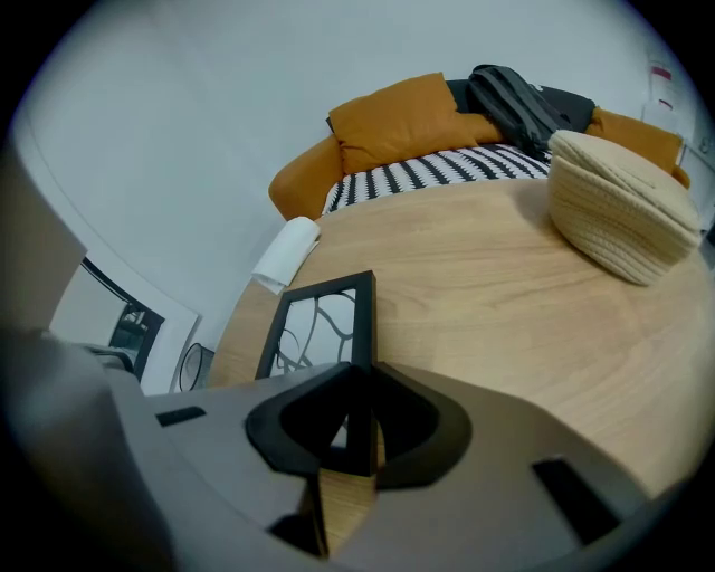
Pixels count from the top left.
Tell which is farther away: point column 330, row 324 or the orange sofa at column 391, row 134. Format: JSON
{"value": "orange sofa at column 391, row 134"}
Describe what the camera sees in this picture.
A gripper reaches over a light wooden table that holds a dark-framed item with a branching line pattern, a white roll and a cream woven basket or hat. Behind the table is a sofa with cushions, a zigzag-patterned seat and a dark piece of fabric or bag on it. The walls are white.
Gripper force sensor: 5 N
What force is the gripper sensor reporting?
5 N
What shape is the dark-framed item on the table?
Rectangular
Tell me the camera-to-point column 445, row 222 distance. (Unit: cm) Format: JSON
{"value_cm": 19.0}
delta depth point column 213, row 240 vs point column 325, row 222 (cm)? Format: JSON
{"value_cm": 44.4}
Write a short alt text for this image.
A robot gripper over a wooden table with a few household items, in front of a sofa.
